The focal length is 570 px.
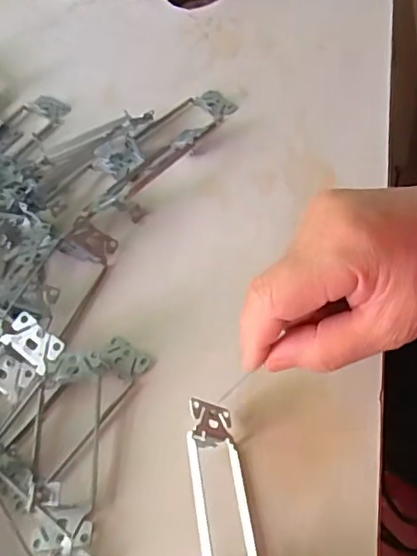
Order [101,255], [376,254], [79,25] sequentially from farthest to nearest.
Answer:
[79,25] → [101,255] → [376,254]

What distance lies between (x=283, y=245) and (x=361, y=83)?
5.95 inches

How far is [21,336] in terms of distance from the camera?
33.2 centimetres

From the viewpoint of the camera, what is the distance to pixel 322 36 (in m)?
0.480

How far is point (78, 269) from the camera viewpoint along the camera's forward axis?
0.398 meters

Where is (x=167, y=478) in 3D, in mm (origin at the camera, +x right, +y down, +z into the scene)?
(-21, 108, 315)

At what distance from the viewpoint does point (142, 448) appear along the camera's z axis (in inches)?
12.86

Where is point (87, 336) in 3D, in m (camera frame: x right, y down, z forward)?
(-0.074, 0.036, 0.371)

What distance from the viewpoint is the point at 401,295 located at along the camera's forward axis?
25.4cm

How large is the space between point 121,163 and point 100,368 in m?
0.171

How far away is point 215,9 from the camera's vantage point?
533 mm

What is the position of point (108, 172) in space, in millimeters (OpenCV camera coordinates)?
(-72, -79, 432)

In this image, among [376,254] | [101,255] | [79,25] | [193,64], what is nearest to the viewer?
[376,254]

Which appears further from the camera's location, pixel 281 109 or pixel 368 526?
pixel 281 109

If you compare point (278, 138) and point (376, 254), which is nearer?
point (376, 254)

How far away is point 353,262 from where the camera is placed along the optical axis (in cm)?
24.3

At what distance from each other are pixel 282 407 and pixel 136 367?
94 millimetres

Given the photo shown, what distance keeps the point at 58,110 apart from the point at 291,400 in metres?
0.322

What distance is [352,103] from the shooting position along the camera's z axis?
422mm

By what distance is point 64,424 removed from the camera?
0.343 meters

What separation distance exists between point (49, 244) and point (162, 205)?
0.082m

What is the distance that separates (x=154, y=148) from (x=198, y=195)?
0.072 m

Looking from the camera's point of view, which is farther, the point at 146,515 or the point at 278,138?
the point at 278,138
